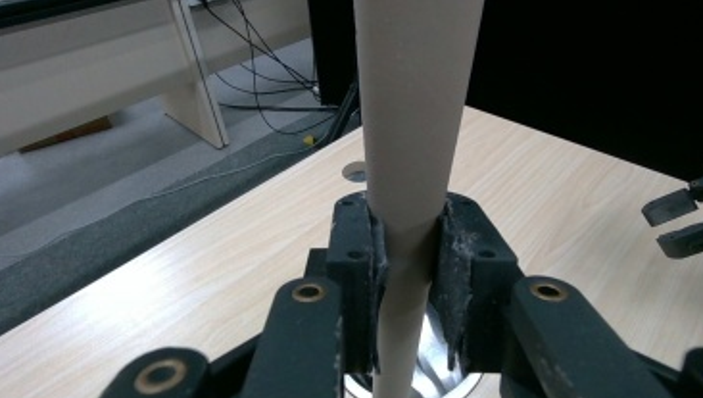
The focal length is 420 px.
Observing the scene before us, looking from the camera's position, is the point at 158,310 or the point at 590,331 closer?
the point at 590,331

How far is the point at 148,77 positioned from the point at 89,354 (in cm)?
125.5

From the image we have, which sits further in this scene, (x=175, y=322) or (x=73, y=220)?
(x=73, y=220)

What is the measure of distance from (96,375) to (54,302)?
102.5cm

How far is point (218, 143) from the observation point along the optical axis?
1.731 metres

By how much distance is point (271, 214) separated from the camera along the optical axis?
0.523m

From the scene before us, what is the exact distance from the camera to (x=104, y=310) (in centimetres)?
42.9

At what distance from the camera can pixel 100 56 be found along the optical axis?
129.7 cm

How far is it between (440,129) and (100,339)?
439 mm

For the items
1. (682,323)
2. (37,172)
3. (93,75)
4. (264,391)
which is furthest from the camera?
(37,172)

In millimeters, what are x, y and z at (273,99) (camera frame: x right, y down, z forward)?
(-376, -486, 2042)

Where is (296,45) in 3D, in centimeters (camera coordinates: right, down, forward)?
(-30.6, -86.7, 235.7)

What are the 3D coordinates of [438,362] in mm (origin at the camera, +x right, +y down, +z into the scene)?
(76, 141, 356)

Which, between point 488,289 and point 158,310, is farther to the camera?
point 158,310

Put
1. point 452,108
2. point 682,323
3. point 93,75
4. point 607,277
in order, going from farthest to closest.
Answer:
1. point 93,75
2. point 607,277
3. point 682,323
4. point 452,108

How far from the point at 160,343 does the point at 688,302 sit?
505 mm

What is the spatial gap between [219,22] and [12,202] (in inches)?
38.85

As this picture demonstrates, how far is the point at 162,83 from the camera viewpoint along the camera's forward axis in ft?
4.816

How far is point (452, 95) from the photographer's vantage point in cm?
7.2

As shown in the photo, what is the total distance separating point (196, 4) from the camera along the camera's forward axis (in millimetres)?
1415

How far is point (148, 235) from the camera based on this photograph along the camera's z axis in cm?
137.8

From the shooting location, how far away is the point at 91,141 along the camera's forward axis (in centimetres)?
183.9

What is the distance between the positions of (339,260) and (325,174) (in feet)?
1.663
